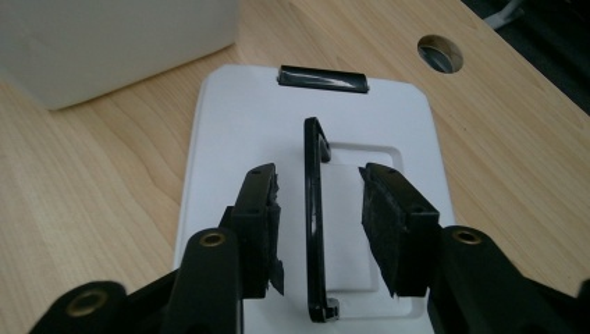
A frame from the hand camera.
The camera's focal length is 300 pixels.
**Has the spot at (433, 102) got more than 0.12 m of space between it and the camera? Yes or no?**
yes

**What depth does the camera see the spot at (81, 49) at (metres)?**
0.180 m

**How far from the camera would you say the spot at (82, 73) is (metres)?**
0.193 m

